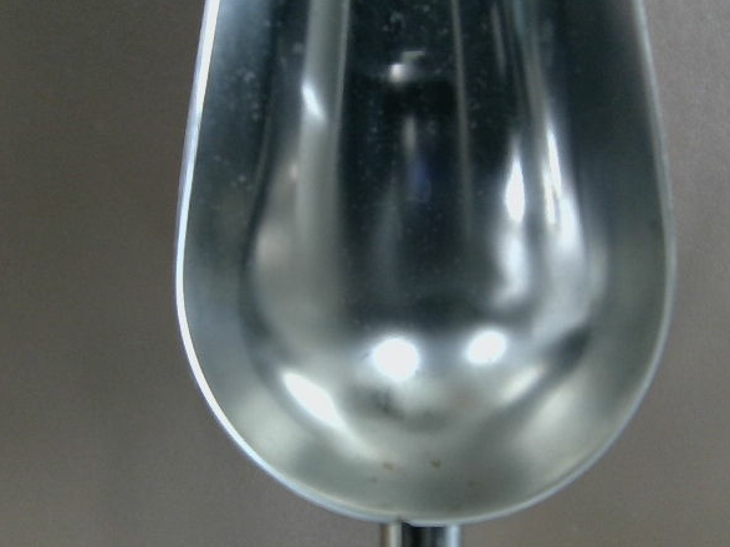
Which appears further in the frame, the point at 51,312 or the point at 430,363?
the point at 51,312

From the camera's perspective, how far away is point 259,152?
5.73 inches

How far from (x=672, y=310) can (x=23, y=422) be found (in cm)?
20.1

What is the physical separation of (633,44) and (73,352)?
17.9 cm

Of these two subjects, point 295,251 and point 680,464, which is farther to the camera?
point 680,464

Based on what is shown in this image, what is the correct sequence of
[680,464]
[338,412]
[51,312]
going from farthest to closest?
1. [680,464]
2. [51,312]
3. [338,412]

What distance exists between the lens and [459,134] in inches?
5.75

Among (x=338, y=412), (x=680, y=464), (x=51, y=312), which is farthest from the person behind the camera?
(x=680, y=464)

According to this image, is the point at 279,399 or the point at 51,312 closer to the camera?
the point at 279,399

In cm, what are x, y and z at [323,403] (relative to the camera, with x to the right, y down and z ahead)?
(-1.0, 3.1, 13.4)

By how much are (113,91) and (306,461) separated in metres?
0.10

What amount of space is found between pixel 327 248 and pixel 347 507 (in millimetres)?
62

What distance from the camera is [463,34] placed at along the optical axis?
14.1 centimetres

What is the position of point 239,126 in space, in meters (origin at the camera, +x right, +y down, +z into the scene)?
(-0.031, -0.037, 0.144)

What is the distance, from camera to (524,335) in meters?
0.14

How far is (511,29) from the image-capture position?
0.14 m

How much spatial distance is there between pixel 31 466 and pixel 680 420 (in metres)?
0.22

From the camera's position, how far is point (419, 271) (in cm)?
14.6

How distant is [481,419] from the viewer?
0.13 meters

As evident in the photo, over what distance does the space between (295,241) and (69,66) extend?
70 millimetres

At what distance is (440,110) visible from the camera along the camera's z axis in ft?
0.47

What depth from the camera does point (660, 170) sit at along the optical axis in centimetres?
16.8

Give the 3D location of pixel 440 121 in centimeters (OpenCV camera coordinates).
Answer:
(1.9, -3.9, 14.5)
